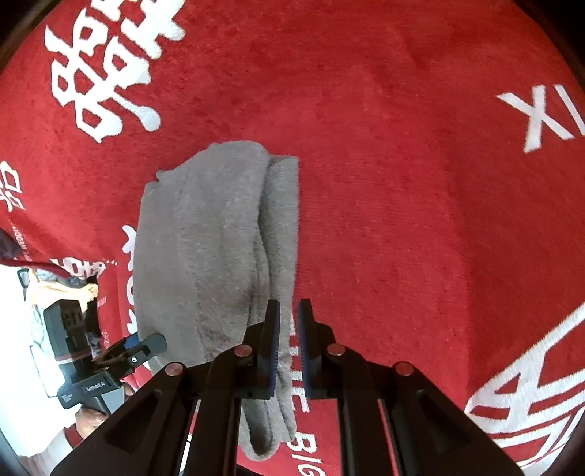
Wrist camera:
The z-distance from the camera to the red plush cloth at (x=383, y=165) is 15 centimeters.
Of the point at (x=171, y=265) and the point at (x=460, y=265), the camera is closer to the point at (x=460, y=265).
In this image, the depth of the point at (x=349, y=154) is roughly 16 centimeters.
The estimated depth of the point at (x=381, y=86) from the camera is 14 centimeters.
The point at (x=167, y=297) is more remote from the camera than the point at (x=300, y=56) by 4 centimeters.
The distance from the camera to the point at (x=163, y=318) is 18 centimeters.
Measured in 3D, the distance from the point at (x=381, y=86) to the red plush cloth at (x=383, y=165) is 8 centimeters.
